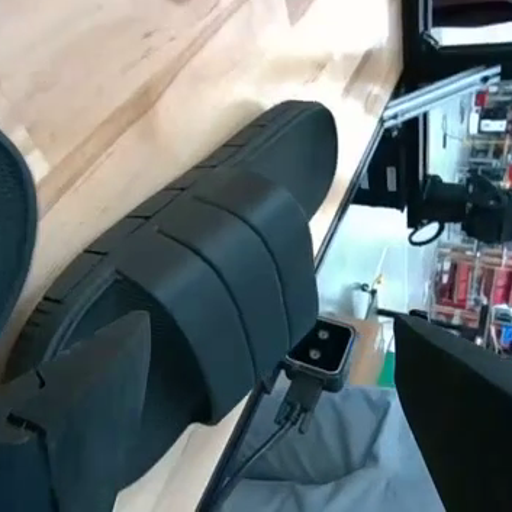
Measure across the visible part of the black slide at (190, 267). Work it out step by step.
Real span ≈ 9.1 cm
Edge pixels: (137, 209), (277, 360)
Span in the image = √((277 - 137)² + (360 - 209)²) = 206 px
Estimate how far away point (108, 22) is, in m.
0.18
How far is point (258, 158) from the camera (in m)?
0.24
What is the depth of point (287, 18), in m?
0.31
